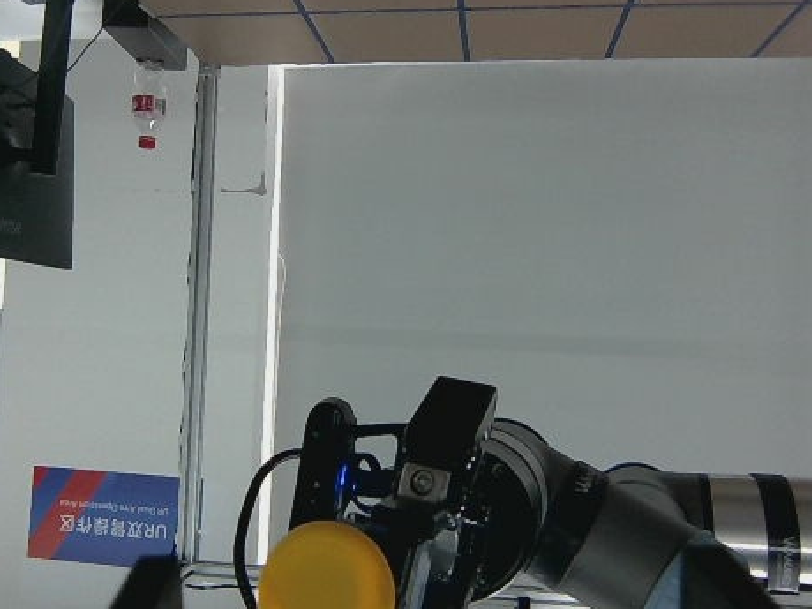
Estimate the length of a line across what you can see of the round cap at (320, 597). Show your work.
Physical span ~ 4.1 cm
Edge pixels: (260, 597), (394, 597)
Span in pixels = 394 - 260 = 134 px
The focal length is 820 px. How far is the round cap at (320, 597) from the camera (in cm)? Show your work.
Distance = focal length * physical span / span in pixels = 820 * 4.1 / 134 = 25.1 cm
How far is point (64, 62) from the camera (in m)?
1.263
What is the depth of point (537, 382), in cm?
257.2
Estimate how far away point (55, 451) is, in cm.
271.2
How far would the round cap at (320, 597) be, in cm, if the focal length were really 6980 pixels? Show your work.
Distance = focal length * physical span / span in pixels = 6980 * 4.1 / 134 = 213.6 cm
